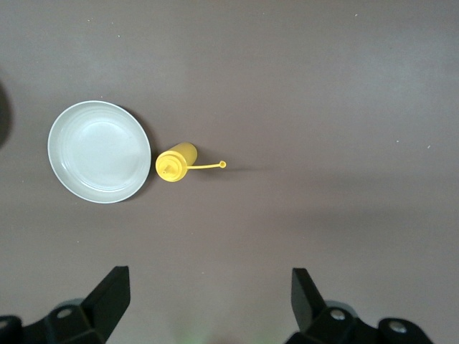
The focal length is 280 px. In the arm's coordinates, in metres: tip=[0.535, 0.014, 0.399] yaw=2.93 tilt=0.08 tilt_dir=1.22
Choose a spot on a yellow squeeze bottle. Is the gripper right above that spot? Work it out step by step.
Yellow squeeze bottle: at (174, 163)
Spot straight below the gripper: (225, 165)
Offset right in the picture ≈ -0.071 m
Offset up in the picture ≈ 0.029 m
Picture right, in the arm's axes = (cos(yaw), sin(yaw)) = (cos(2.93), sin(2.93)) = (-0.978, 0.210)
Picture up, in the arm's axes = (-sin(yaw), cos(yaw)) = (-0.210, -0.978)
Move = offset right × picture right + offset up × picture up = -0.071 × (-0.978, 0.210) + 0.029 × (-0.210, -0.978) = (0.063, -0.043) m
Target = tip + move = (0.535, 0.014) + (0.063, -0.043) = (0.598, -0.029) m
Distance to move = √(0.063² + (-0.043)²) = 0.076 m
Lined up (within 0.02 m)? 0.076 ≥ 0.02, so no
